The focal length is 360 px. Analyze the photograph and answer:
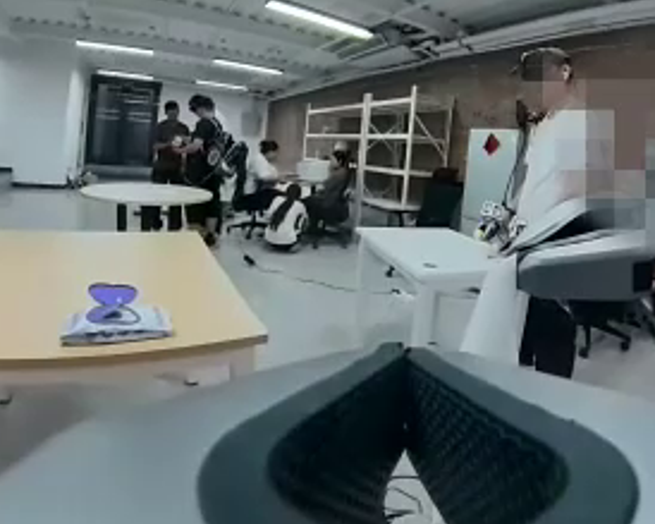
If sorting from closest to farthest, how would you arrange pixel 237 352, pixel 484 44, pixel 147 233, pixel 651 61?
1. pixel 237 352
2. pixel 147 233
3. pixel 651 61
4. pixel 484 44

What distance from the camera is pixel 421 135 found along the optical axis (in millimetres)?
4174

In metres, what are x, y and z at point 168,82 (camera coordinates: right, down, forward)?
(-2.947, -3.026, 5.797)

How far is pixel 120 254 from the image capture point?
4.167ft

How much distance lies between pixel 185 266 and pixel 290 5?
2.981 meters

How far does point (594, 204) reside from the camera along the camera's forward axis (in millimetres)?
198

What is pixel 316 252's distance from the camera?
4424 mm

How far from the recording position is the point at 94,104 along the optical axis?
565.9 cm

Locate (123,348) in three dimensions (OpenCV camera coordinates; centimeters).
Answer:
(-42.0, 18.7, 73.5)

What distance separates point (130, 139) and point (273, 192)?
11.618ft

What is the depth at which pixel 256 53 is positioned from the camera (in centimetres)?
543.8

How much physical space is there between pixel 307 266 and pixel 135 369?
3.145 meters

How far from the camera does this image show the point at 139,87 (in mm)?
5799

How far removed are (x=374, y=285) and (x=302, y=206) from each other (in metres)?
1.462

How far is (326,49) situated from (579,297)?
564.3 centimetres

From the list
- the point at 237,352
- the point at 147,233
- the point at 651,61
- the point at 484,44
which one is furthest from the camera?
the point at 484,44

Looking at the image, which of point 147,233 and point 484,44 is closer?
point 147,233

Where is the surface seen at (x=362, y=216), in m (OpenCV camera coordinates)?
(0.490, -0.647, 5.177)

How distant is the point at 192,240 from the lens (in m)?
1.550

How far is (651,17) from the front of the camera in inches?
66.76

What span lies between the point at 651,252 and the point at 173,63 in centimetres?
691.9

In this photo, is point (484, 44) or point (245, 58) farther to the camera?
point (245, 58)
